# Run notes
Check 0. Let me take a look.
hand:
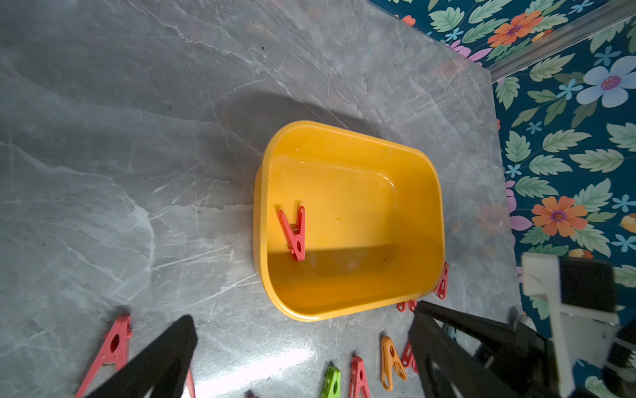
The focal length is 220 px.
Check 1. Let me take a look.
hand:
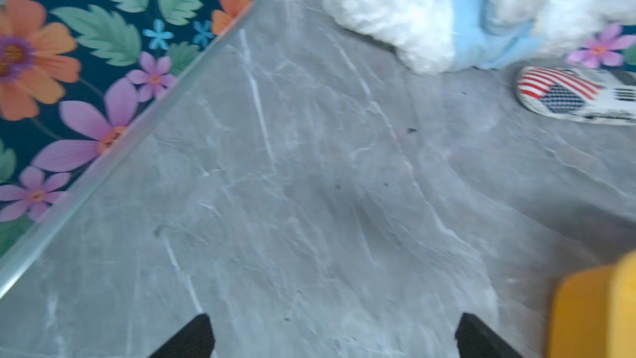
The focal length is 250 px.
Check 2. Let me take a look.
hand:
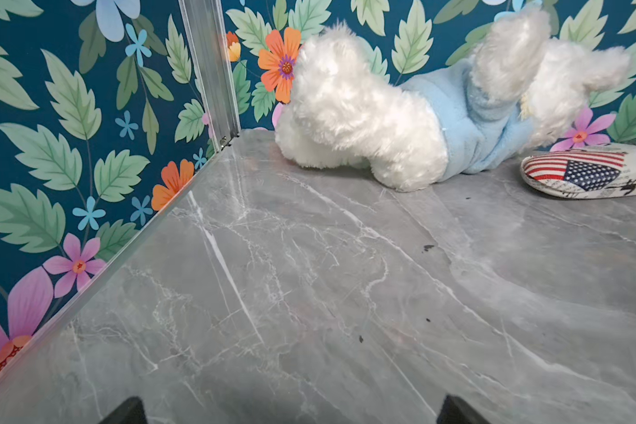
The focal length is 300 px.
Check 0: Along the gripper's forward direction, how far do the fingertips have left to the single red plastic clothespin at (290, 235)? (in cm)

Moving straight along its axis, the tool tip reaches the level of the single red plastic clothespin at (290, 235) after 13.5 centimeters.

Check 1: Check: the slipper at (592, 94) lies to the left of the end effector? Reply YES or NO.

NO

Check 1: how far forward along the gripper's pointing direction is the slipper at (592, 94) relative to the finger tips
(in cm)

The fingertips would draw even with the slipper at (592, 94) after a forward move of 22.0 centimeters.

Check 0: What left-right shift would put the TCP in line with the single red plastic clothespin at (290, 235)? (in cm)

In the left-right direction, the single red plastic clothespin at (290, 235) is displaced from the claw by 1.9 centimeters left.

